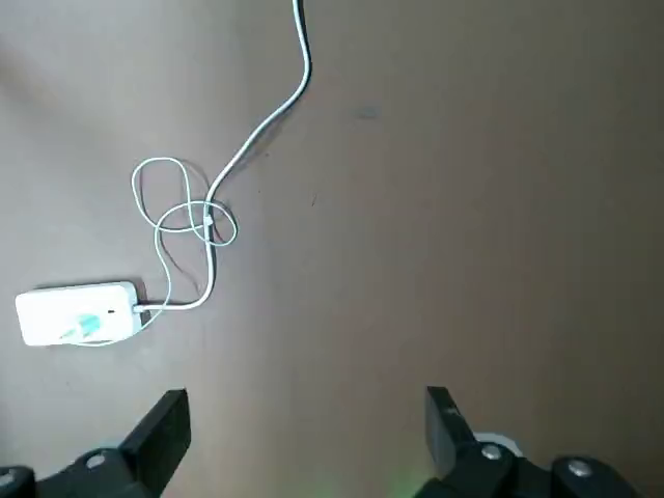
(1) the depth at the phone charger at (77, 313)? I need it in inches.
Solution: Somewhere near 24.8 inches.
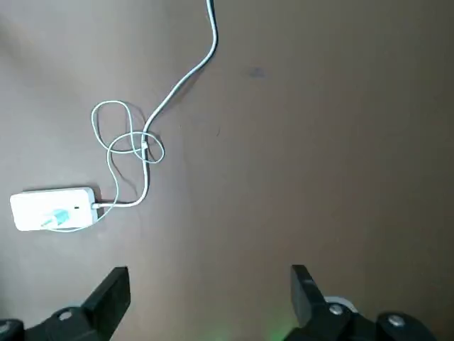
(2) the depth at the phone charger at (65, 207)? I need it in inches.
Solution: Somewhere near 24.4 inches.
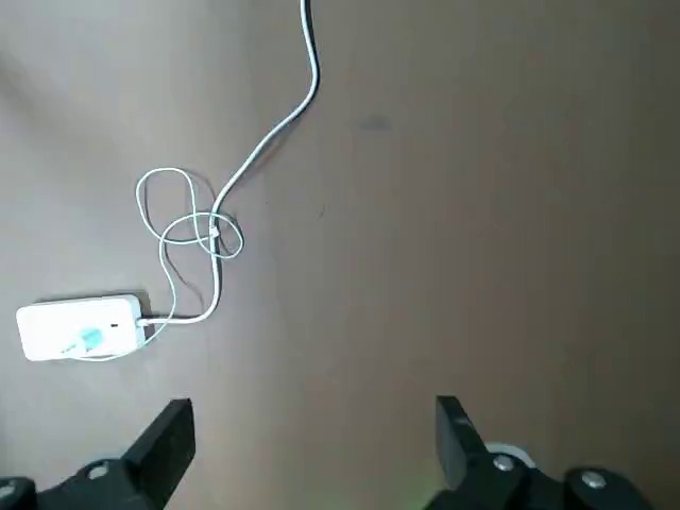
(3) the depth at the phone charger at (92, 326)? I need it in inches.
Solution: Somewhere near 24.8 inches.
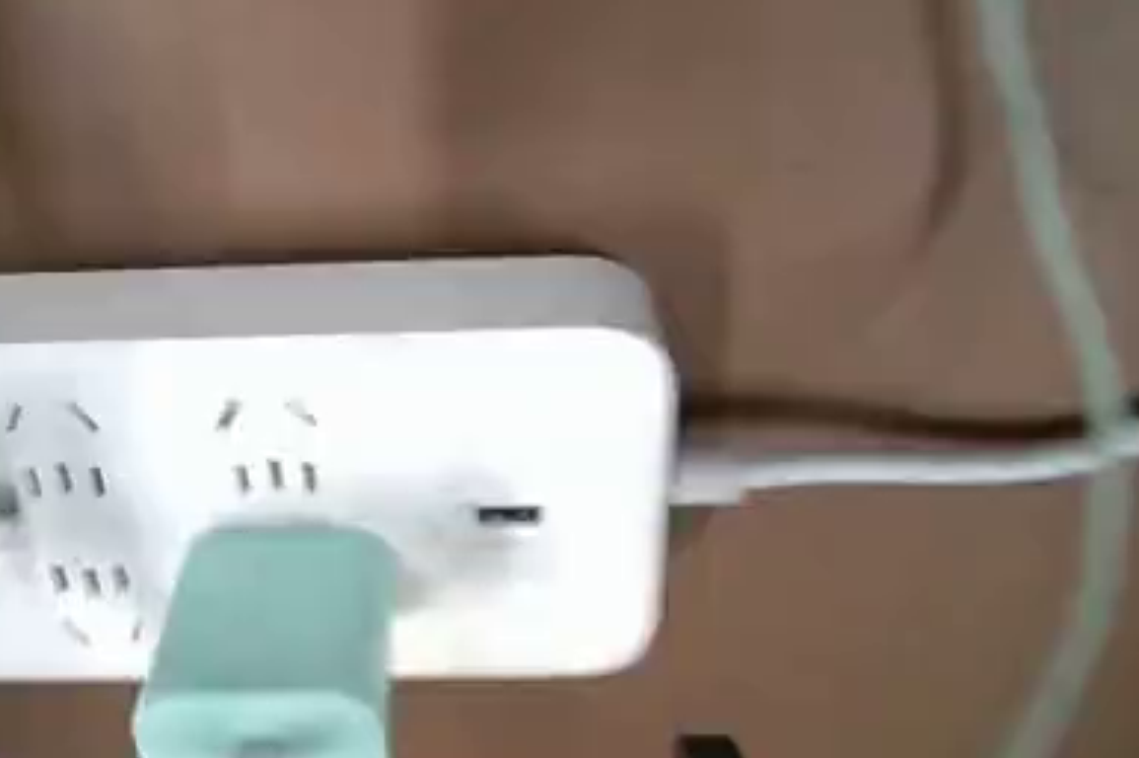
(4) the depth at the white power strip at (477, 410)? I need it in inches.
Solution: Somewhere near 8.1 inches.
